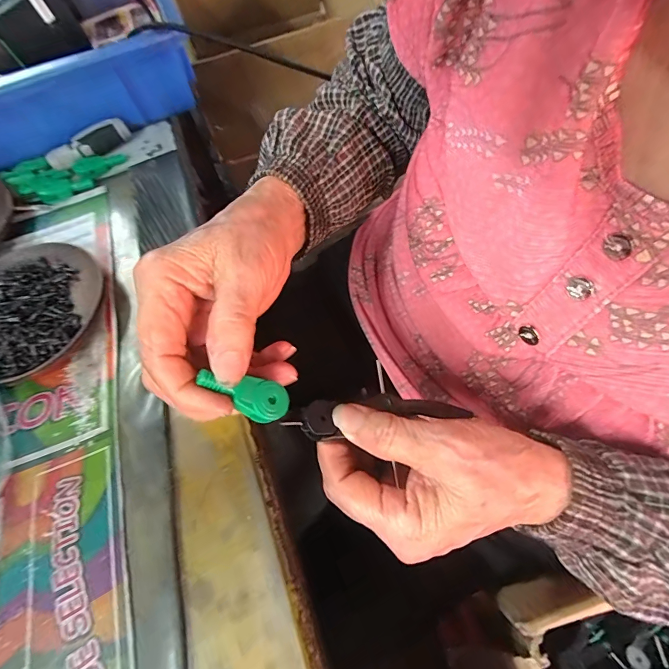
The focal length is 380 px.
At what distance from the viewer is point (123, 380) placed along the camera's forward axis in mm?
253

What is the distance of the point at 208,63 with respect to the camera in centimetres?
53.4

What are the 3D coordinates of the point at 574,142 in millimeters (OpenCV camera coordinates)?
(98, -78, 156)

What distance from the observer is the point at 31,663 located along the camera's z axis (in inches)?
7.48

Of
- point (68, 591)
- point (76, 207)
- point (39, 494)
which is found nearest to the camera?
point (68, 591)

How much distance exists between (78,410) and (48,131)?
0.284m

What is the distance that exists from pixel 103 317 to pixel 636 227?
1.052ft

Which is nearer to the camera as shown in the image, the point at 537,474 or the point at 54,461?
the point at 537,474

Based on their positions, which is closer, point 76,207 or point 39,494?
point 39,494

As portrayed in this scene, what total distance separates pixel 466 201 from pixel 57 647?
312mm

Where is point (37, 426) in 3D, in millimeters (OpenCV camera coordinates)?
(-195, 60, 250)

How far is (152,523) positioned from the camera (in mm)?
208

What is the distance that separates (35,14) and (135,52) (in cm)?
19.9

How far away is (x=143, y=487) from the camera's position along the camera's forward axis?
0.709ft

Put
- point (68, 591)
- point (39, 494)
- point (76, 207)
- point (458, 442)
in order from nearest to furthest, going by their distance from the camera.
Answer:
point (458, 442) < point (68, 591) < point (39, 494) < point (76, 207)

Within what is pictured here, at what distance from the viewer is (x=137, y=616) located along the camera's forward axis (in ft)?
0.623

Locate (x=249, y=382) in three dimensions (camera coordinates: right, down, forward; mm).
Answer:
(-41, 23, 185)

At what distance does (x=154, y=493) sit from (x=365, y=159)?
0.262 metres

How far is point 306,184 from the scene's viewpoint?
245 millimetres

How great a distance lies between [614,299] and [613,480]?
8.6 cm

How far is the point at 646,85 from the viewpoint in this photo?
145mm

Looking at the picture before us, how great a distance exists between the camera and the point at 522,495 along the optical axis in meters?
0.169

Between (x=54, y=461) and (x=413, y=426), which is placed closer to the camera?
(x=413, y=426)
